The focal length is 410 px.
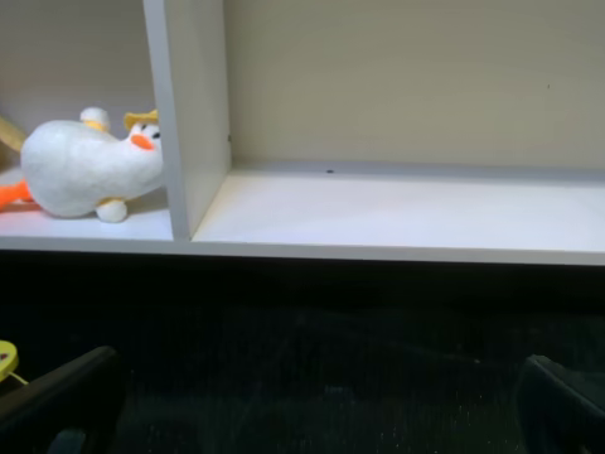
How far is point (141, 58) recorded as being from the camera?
1.410 ft

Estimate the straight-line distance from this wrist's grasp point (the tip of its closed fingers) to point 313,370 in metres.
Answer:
0.23

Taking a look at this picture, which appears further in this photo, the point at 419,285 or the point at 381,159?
the point at 381,159

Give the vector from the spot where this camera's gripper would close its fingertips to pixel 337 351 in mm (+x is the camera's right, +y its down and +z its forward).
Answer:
(24, 69, 233)

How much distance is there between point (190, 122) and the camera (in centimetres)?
30.7

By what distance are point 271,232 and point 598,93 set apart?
40.8 cm

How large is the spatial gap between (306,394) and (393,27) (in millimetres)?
364

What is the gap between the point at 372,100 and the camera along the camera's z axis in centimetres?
45.8

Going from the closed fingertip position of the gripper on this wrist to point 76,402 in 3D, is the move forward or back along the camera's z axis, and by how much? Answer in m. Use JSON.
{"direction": "back", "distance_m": 0.020}

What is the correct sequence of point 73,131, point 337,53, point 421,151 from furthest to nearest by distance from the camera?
point 421,151 → point 337,53 → point 73,131

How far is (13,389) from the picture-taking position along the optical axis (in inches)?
11.75

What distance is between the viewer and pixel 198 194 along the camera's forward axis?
0.33 m

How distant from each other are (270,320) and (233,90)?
253mm

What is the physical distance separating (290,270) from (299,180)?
0.310ft

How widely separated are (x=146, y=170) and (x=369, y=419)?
9.71 inches

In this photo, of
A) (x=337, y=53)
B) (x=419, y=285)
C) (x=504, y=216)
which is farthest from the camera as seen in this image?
(x=337, y=53)

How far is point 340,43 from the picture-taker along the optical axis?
1.420ft

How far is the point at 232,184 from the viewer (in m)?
0.42

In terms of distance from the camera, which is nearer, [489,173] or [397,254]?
[397,254]

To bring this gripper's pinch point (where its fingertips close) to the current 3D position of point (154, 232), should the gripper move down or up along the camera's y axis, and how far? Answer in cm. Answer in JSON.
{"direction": "up", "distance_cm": 2.7}

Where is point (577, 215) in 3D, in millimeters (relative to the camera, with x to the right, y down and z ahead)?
(258, -11, 374)

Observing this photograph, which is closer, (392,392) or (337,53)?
(392,392)

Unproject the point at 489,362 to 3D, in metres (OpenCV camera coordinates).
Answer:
(0.148, 0.107, 0.318)

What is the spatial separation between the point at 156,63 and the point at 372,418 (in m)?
0.27

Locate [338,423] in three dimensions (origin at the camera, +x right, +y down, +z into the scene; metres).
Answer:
(0.024, 0.131, 0.272)

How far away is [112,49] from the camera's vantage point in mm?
425

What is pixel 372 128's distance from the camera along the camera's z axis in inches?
18.59
